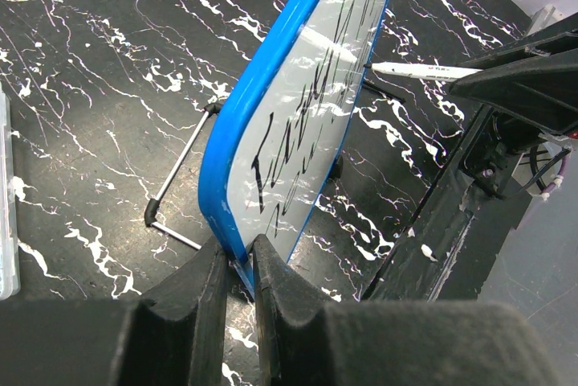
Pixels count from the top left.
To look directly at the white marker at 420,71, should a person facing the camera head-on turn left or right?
left
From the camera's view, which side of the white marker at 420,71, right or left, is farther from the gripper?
right
